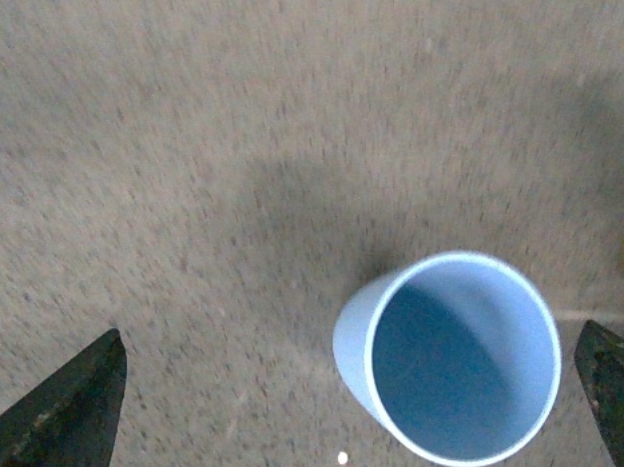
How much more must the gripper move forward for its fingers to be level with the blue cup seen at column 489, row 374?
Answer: 8.1cm
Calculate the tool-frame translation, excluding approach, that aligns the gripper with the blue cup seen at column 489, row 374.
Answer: right by 7.1cm, down by 8.9cm
